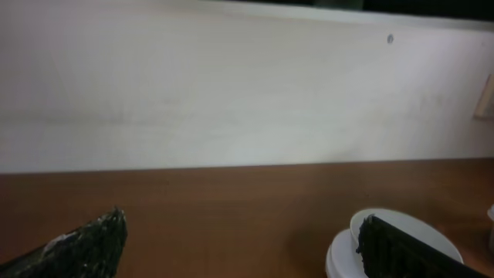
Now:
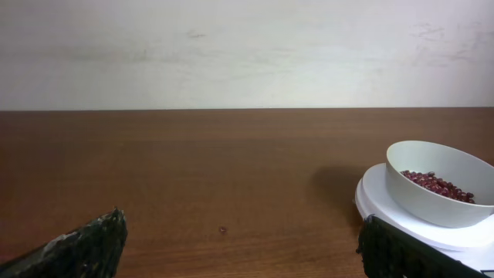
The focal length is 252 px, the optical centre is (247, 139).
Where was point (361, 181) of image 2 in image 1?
[330, 249]
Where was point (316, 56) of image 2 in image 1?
[285, 117]
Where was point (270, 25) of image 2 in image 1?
[241, 91]
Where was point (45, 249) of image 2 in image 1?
on the gripper
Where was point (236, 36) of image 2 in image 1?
[209, 101]
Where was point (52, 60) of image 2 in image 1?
[22, 125]
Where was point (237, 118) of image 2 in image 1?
[211, 178]
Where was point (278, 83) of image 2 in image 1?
[250, 142]
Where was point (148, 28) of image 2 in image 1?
[124, 94]
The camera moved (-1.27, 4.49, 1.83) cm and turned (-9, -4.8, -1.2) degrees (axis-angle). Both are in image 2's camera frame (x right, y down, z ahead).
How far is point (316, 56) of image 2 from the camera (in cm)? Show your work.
In image 1: (285, 117)
Lens distortion: small
With the camera's turn undone = (285, 117) rotated by (9, 4.8, 1.2) degrees = (309, 77)
Disparity in y = 77 - 56 = 21 px
Pixels from centre = 77 - 139 = -62 px
Depth = (focal length · move down - pixels from centre · move ahead) / disparity = (252 · 4.49 - (-62) · 1.83) / 21 = (1131.48 - (-113.46)) / 21 = 1244.94 / 21 = 59.3 cm
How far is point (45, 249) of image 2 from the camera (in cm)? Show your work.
In image 1: it moves with the camera, so can't triangulate
Depth ≈ 6.4 cm
